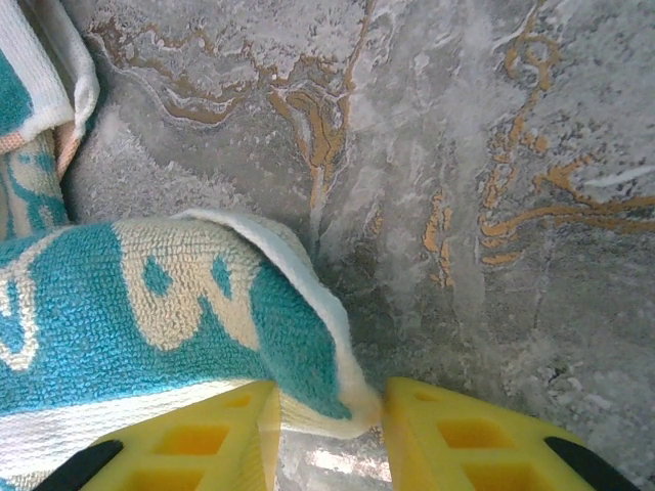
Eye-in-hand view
farther from camera (pixel 471,431 vs pixel 374,434) = pixel 374,434
pixel 547,376 to pixel 208,243 dist (m) = 0.077
pixel 223,232 depth from viewpoint (m) = 0.093
closest to lens, pixel 547,376 or pixel 360,257 = pixel 547,376
